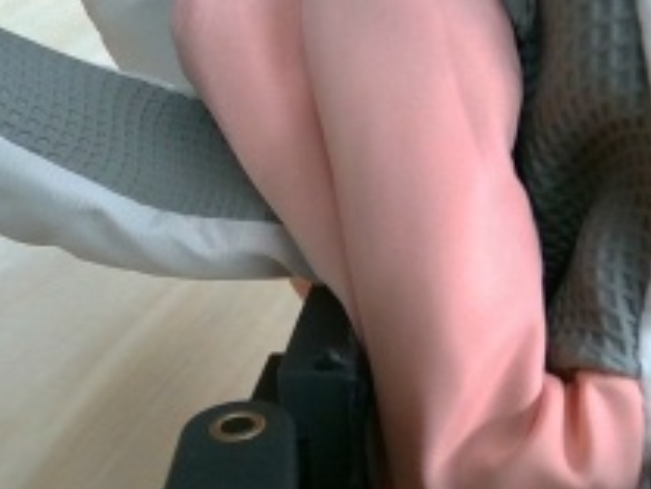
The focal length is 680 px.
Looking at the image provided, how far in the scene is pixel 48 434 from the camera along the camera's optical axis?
204mm

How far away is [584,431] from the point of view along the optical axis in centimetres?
6.9

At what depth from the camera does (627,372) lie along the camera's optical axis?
70mm

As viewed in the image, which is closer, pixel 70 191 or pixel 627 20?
pixel 627 20

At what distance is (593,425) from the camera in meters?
0.069

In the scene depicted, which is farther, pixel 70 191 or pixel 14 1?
pixel 14 1

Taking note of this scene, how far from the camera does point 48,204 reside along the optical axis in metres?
0.088

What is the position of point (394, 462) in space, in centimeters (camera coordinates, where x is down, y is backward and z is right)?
(2.6, -7.9, 0.8)

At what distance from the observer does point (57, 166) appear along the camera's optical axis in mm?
88

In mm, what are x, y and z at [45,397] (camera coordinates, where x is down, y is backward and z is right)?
(45, -208, -80)

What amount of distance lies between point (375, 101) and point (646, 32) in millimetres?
29

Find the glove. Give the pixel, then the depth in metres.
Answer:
(453,288), 0.071 metres

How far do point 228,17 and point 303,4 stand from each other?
0.035 ft

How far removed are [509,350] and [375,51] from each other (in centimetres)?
3.6

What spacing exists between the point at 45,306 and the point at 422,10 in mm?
177

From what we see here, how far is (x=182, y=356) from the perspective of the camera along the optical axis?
0.744ft

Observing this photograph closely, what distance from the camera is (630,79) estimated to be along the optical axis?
65 mm
